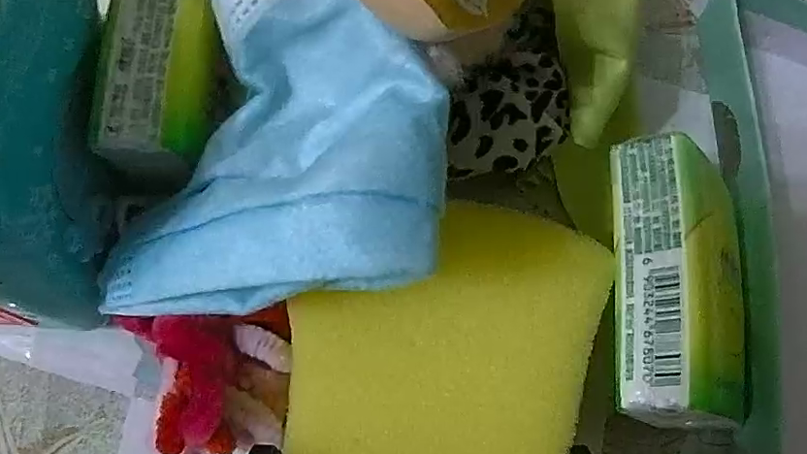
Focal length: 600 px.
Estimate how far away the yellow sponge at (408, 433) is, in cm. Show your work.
True size ~ 5.6 cm
Opposite edges: (287, 424), (569, 446)
Size in pixels = sqrt((569 - 287)**2 + (446 - 424)**2) = 283 px
Depth = focal length * true size / size in pixels = 600 * 5.6 / 283 = 11.9 cm
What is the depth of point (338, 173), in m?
0.091
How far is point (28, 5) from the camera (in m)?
0.082
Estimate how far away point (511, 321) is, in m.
0.119
